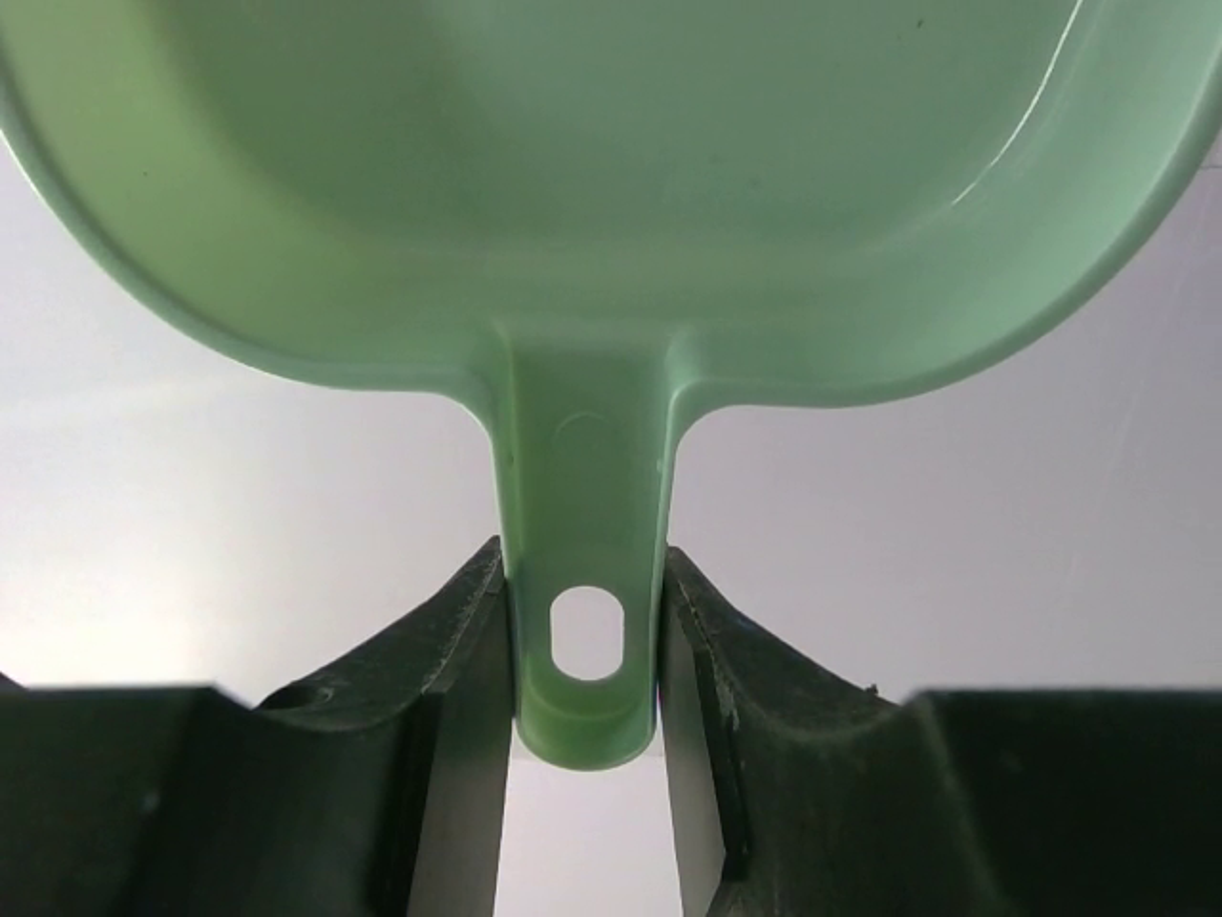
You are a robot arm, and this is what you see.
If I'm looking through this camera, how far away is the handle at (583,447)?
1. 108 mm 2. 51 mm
1.
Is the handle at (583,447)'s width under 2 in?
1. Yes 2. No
1.
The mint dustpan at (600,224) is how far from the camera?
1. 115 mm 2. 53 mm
1.
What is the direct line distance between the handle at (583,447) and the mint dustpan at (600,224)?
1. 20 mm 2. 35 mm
2.
